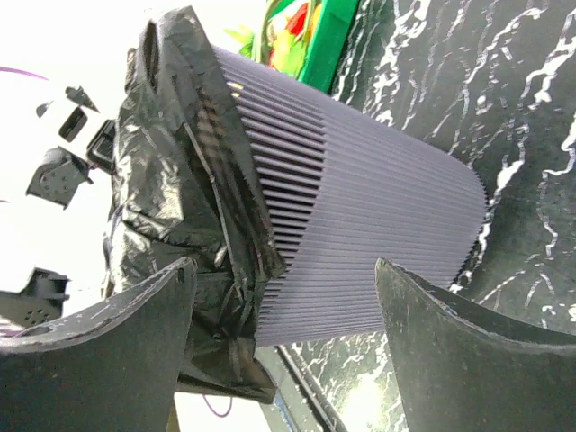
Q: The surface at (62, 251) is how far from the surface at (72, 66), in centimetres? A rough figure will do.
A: about 43 cm
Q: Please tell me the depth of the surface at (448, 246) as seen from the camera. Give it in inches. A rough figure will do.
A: about 12 in
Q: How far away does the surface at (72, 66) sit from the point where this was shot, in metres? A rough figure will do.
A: about 0.77 m
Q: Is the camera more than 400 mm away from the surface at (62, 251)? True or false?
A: true
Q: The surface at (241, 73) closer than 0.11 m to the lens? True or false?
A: false
